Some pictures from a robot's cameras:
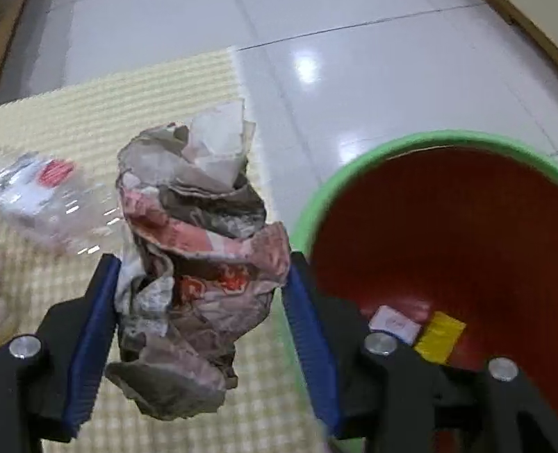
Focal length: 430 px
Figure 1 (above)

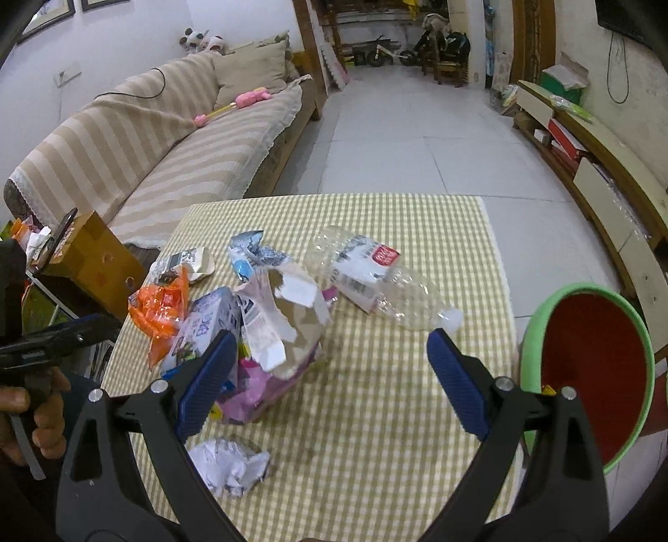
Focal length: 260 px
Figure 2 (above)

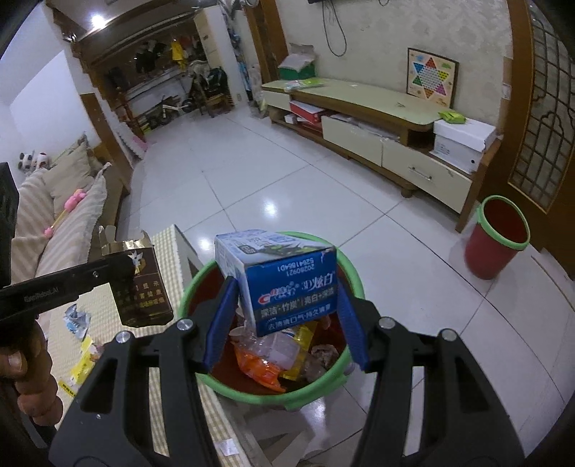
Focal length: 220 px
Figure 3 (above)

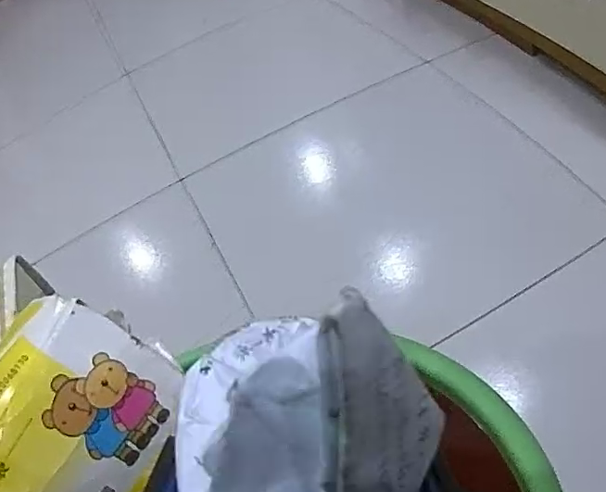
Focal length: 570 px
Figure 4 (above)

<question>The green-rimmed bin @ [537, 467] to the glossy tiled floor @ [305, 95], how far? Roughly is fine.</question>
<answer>Roughly 43 inches.</answer>
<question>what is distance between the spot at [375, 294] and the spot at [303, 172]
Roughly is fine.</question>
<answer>Roughly 12 inches.</answer>
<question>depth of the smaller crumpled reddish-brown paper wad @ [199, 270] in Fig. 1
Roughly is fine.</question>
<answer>Roughly 4 inches.</answer>
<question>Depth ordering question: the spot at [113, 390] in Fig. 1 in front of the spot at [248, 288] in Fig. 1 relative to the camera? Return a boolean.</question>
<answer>False</answer>
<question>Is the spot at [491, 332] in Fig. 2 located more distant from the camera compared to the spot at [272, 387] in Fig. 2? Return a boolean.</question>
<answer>True</answer>
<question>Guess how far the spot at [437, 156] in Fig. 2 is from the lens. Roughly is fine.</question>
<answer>Roughly 47 inches.</answer>
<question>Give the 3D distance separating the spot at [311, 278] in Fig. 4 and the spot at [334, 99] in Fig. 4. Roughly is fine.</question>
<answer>Roughly 18 inches.</answer>
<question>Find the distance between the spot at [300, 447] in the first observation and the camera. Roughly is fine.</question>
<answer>Roughly 9 inches.</answer>
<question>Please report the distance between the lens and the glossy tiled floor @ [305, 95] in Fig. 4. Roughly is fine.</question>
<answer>Roughly 47 inches.</answer>
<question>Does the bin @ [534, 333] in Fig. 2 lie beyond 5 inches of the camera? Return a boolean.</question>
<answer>True</answer>
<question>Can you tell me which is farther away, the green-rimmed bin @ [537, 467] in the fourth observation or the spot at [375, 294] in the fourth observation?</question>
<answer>The spot at [375, 294] in the fourth observation.</answer>
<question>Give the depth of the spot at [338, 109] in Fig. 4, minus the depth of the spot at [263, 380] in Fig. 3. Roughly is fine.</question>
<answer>34 inches.</answer>
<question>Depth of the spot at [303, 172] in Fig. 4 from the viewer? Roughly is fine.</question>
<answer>Roughly 41 inches.</answer>
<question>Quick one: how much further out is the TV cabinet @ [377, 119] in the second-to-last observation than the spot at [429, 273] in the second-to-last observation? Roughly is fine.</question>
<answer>Roughly 8 inches.</answer>
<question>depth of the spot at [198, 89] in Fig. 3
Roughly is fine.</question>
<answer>Roughly 97 inches.</answer>
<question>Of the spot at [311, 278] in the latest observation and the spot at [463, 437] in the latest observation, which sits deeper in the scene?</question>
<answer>The spot at [311, 278] in the latest observation.</answer>
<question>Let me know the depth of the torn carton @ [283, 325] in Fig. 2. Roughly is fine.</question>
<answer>Roughly 6 inches.</answer>
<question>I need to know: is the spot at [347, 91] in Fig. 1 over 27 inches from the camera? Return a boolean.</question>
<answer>True</answer>
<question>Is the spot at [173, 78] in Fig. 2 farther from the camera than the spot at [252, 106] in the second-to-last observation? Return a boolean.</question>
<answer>False</answer>
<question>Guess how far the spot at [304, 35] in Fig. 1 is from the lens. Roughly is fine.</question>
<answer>Roughly 43 inches.</answer>
